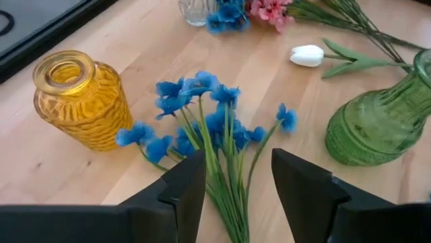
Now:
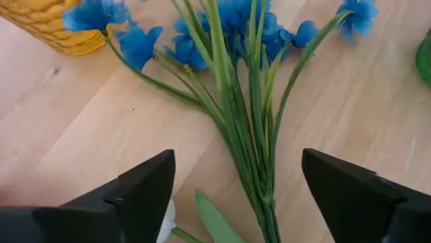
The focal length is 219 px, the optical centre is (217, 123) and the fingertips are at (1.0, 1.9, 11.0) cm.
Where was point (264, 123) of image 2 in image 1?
[239, 192]
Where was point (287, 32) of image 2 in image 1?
[248, 131]
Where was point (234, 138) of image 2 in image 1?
[222, 207]
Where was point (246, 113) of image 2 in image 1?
[227, 187]
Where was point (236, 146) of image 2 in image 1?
[223, 210]
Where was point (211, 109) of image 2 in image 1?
[206, 188]
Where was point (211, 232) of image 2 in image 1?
out of view
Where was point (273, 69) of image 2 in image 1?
[241, 156]
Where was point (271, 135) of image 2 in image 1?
[244, 200]
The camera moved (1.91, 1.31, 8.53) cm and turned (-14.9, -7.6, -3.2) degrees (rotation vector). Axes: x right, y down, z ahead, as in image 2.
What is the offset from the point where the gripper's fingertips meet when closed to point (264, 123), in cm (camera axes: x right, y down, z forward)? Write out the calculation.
In image 1: (239, 192)
Lens distortion: small
Corrected for the turn = (239, 192) rotated by (14.9, 7.6, 3.2) degrees = (265, 136)
Parallax in y = 136 − 123 = 13 px
Pixels from centre = 136 − 123 = 13 px
Depth = (focal length × move down − pixels from centre × move ahead) ÷ parallax = (219 × 1.31 − 13 × 8.53) ÷ 13 = (286.89 − 110.89) ÷ 13 = 176 ÷ 13 = 13.5 cm
Right of the camera = (x − centre x) × depth ÷ focal length = (264 − 217) × 13.5 ÷ 219 = 2.9 cm
Down from the camera = (y − centre y) × depth ÷ focal length = (123 − 123) × 13.5 ÷ 219 = 0.0 cm
From the fingertips = (right, down, depth) − fingertips = (2.9, 0.0, 13.5) − (1.0, 1.9, 11.0) = (1.9, -1.9, 2.5) cm
Between the fingers? no
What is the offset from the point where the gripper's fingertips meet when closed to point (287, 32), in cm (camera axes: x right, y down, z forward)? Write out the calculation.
In image 1: (248, 131)
Lens distortion: small
Corrected for the turn = (248, 131) rotated by (14.9, 7.6, 3.2) degrees = (281, 75)
Parallax in y = 75 − 32 = 43 px
Pixels from centre = 75 − 123 = -48 px
Depth = (focal length × move down − pixels from centre × move ahead) ÷ parallax = (219 × 1.31 − (-48) × 8.53) ÷ 43 = (286.89 − (-409.44)) ÷ 43 = 696.33 ÷ 43 = 16.2 cm
Right of the camera = (x − centre x) × depth ÷ focal length = (287 − 217) × 16.2 ÷ 219 = 5.2 cm
Down from the camera = (y − centre y) × depth ÷ focal length = (32 − 123) × 16.2 ÷ 219 = -6.7 cm
From the fingertips = (right, down, depth) − fingertips = (5.2, -6.7, 16.2) − (1.0, 1.9, 11.0) = (4.2, -8.6, 5.2) cm
Between the fingers? no
